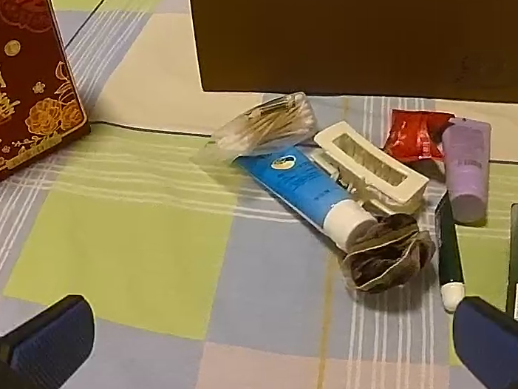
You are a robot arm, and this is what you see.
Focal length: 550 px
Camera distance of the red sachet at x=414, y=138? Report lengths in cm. 39.4 cm
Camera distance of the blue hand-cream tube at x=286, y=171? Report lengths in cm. 38.5 cm
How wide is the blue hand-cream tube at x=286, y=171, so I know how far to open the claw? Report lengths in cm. 3.3 cm
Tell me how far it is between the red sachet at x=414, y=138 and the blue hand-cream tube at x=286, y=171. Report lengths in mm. 97 mm
